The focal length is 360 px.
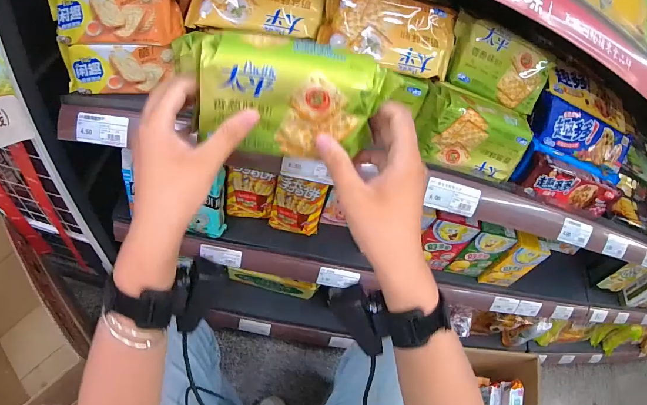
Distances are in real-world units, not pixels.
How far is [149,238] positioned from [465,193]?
1.220 feet

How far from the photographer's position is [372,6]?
0.336 m

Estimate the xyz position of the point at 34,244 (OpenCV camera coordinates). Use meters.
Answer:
(-0.609, 0.084, 0.590)

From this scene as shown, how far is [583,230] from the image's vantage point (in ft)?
1.566

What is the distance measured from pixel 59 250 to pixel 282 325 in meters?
0.569

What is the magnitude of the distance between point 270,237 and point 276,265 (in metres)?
0.054

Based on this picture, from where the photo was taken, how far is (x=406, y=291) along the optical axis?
26.3cm

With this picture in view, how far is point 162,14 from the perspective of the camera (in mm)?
319

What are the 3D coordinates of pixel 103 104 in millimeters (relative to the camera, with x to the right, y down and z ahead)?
(-268, -126, 379)

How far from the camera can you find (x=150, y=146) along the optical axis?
22.7 centimetres

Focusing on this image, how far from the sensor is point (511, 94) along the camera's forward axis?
1.290ft

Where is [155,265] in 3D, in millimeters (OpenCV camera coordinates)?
(-119, 44, 235)

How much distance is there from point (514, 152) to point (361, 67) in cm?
25.7

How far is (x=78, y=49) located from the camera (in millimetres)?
339

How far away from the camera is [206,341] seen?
0.577 m

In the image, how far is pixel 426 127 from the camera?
41.3cm

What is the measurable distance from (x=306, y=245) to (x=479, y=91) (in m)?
0.418
